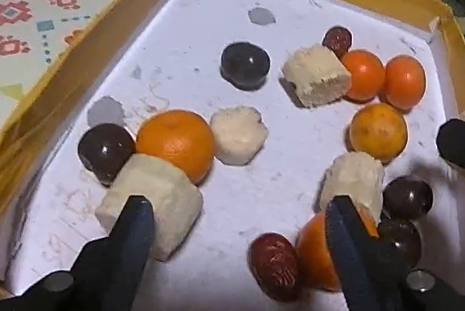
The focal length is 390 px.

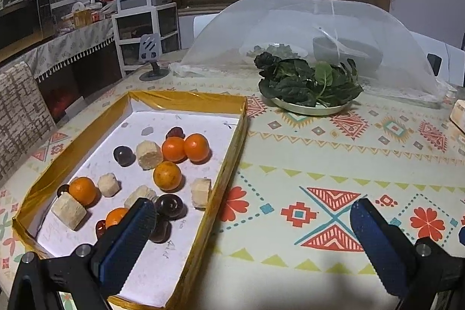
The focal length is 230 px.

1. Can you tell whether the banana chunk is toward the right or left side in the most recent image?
Left
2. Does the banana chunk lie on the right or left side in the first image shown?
Right
